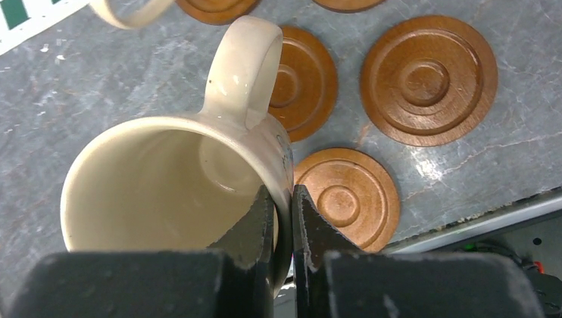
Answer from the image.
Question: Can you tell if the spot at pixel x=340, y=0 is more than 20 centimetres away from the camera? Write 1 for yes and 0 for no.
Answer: 1

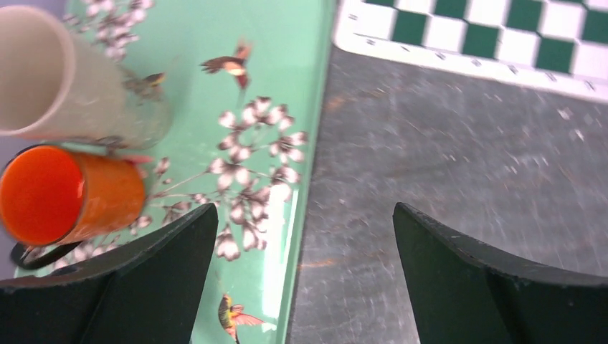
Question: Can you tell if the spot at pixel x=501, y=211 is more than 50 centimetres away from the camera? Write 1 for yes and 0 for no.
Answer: 0

